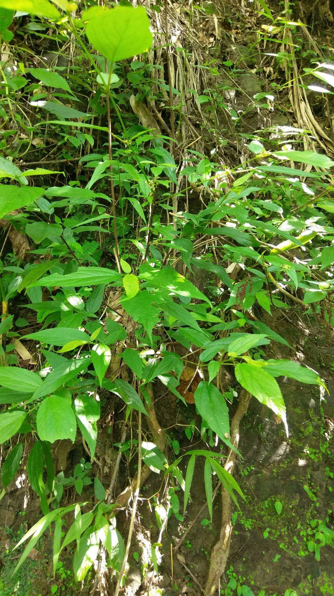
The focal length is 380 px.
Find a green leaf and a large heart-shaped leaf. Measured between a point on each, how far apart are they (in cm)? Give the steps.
Green leaf: at (80, 278), depth ≈ 52.9 cm
Large heart-shaped leaf: at (118, 31), depth ≈ 39.8 cm
Gap across the image ≈ 26.0 cm
Depth gap = 52.9 - 39.8 = 13.1 cm
Straight-line distance = sqrt(gap across the image^2 + depth gap^2) = sqrt(26.0^2 + 13.1^2) = 29.1 cm
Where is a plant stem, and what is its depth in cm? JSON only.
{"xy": [111, 175], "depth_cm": 63.0}
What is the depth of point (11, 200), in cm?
46.1
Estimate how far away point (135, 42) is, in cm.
40.9
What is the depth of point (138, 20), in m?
0.396
